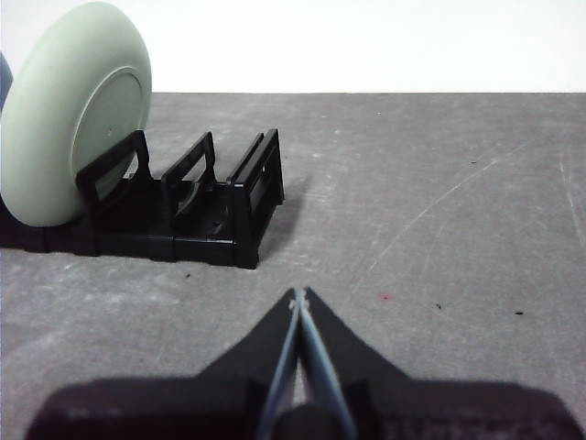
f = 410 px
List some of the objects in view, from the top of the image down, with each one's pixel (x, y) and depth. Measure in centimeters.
- light green plate: [85, 86], 30.0 cm
- black dish rack: [187, 214], 38.7 cm

